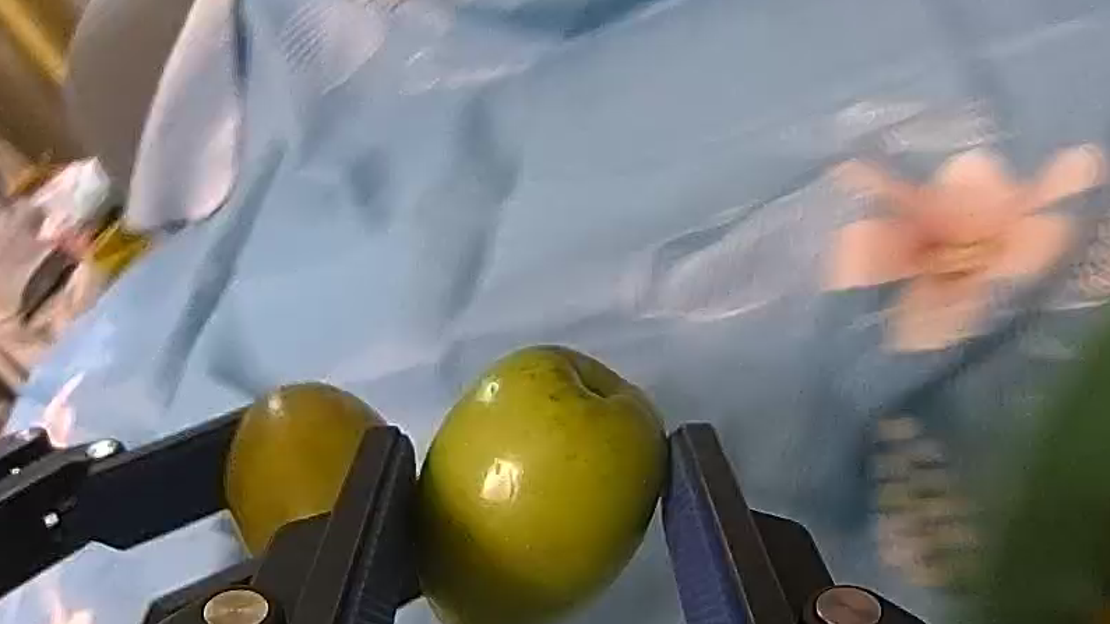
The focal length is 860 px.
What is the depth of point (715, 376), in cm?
30.7
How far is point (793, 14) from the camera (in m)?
0.450
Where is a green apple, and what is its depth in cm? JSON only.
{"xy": [546, 468], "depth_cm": 10.7}
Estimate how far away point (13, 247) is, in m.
0.733
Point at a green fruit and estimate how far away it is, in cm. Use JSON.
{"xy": [299, 437], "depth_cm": 15.0}
